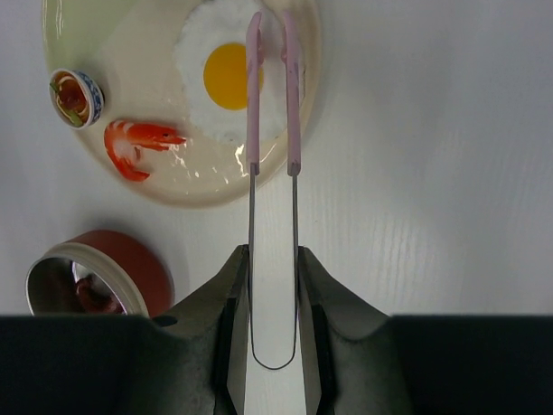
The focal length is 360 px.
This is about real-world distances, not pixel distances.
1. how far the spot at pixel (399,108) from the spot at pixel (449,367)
It comes to 20.2 centimetres.
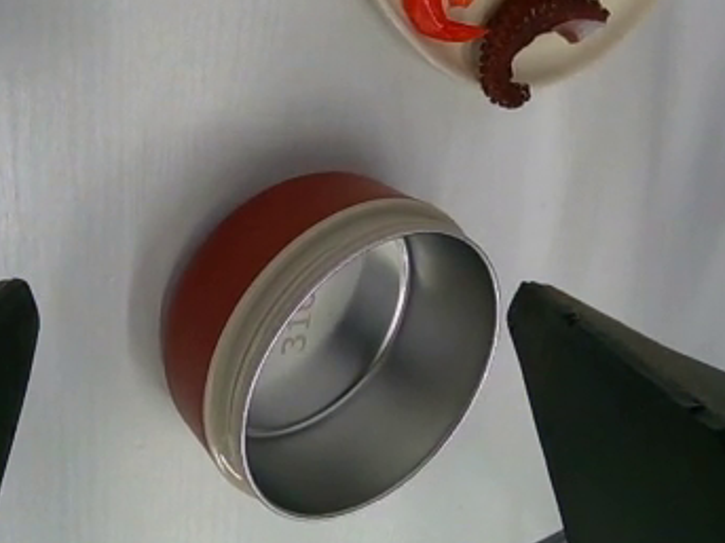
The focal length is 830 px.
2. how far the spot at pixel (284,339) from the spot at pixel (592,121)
It comes to 18.2 centimetres.
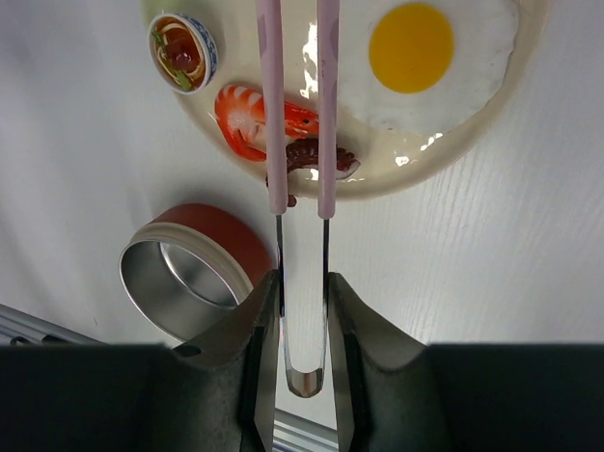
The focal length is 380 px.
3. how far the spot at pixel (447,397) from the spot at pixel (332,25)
It comes to 9.9 centimetres.
